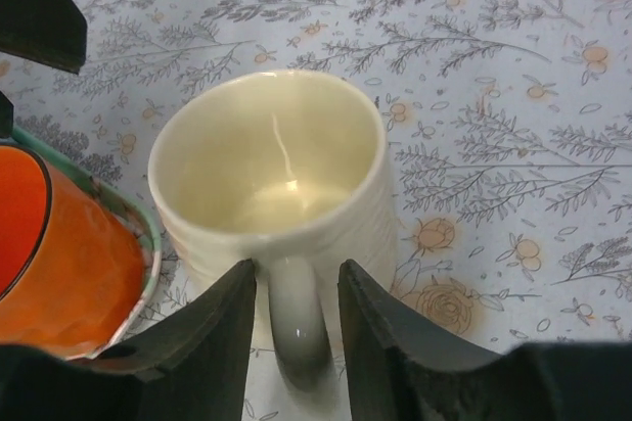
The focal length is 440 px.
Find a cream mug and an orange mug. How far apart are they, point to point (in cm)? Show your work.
Cream mug: pixel (270, 185), depth ≈ 23.0 cm
Orange mug: pixel (5, 262), depth ≈ 24.0 cm
Difference in the image plane ≈ 15.1 cm
Depth difference = 24.0 - 23.0 = 1.0 cm
Distance = √(difference in the image plane² + depth difference²) = √(15.1² + 1.0²) = 15.1 cm
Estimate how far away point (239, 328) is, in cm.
11.3
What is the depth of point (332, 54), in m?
0.298
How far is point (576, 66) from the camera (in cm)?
25.5
